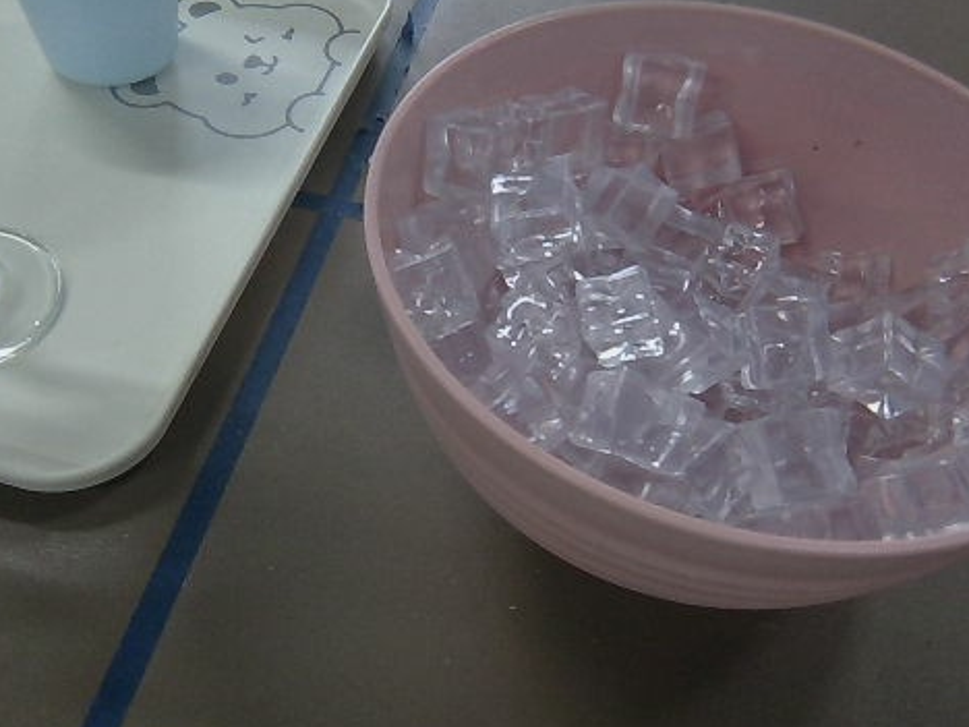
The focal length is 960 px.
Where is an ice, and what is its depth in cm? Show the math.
Pixel: (661, 83)
Endpoints: (650, 133), (667, 54)
Size in pixels = √((667 − 650)² + (133 − 54)²) = 81 px
True size ≈ 2.6 cm
Depth = focal length × true size / size in pixels = 960 × 2.6 / 81 = 30.8 cm
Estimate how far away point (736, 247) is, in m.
0.30
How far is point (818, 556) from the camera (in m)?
0.19
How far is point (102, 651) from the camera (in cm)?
27.1
